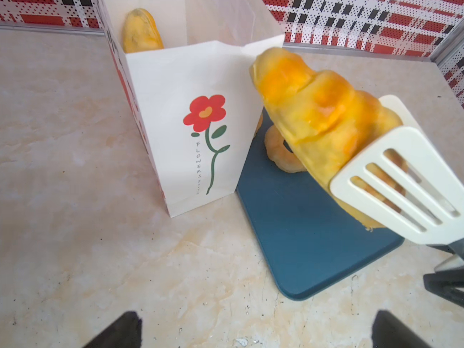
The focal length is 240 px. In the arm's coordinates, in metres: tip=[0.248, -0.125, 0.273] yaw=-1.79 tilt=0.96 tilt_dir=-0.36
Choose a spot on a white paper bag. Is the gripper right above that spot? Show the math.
White paper bag: at (195, 102)
Going straight down, the gripper lands at: (215, 325)
Gap right in the picture ≈ -0.039 m
Gap up in the picture ≈ 0.147 m
Picture right, in the arm's axes = (cos(yaw), sin(yaw)) = (cos(-1.79), sin(-1.79)) = (-0.217, -0.976)
Picture up, in the arm's axes = (-sin(yaw), cos(yaw)) = (0.976, -0.217)
Move = gap right × picture right + gap up × picture up = -0.039 × (-0.217, -0.976) + 0.147 × (0.976, -0.217) = (0.152, 0.006) m
Target = tip + move = (0.248, -0.125) + (0.152, 0.006) = (0.400, -0.119) m
Length of the move = √(0.152² + 0.006²) = 0.152 m
Lined up (within 0.02 m)? 0.152 ≥ 0.02, so no
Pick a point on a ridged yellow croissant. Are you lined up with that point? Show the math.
Ridged yellow croissant: at (328, 118)
Going straight down, the gripper lands at: (215, 325)
Gap right in the picture ≈ 0.038 m
Gap up in the picture ≈ 0.095 m
Picture right, in the arm's axes = (cos(yaw), sin(yaw)) = (cos(-1.79), sin(-1.79)) = (-0.217, -0.976)
Picture up, in the arm's axes = (-sin(yaw), cos(yaw)) = (0.976, -0.217)
Move = gap right × picture right + gap up × picture up = 0.038 × (-0.217, -0.976) + 0.095 × (0.976, -0.217) = (0.084, -0.058) m
Target = tip + move = (0.248, -0.125) + (0.084, -0.058) = (0.332, -0.183) m
Length of the move = √(0.084² + (-0.058)²) = 0.102 m
Lined up (within 0.02 m)? 0.102 ≥ 0.02, so no
